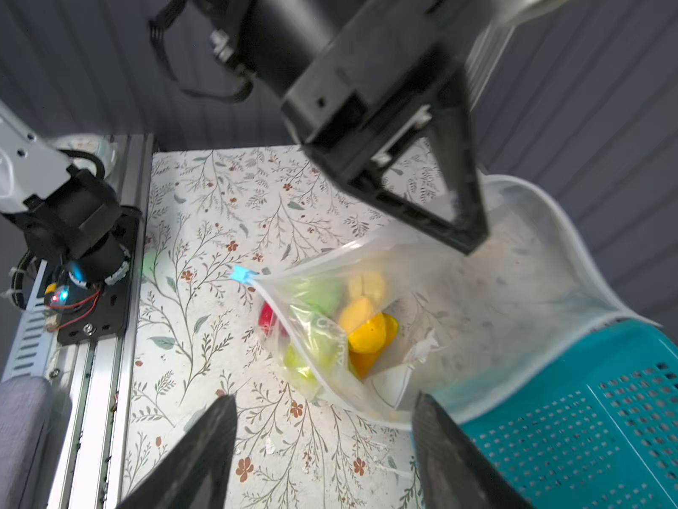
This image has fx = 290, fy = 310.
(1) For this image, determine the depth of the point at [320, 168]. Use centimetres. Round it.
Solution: Its depth is about 11 centimetres.
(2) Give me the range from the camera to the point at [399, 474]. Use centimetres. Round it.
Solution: 32 centimetres or so.
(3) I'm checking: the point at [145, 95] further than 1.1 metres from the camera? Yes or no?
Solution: no
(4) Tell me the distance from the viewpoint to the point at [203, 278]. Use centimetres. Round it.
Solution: The camera is 41 centimetres from the point at [203, 278].
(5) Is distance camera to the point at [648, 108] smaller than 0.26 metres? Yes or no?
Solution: no
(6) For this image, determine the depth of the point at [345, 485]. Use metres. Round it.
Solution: Its depth is about 0.31 metres.
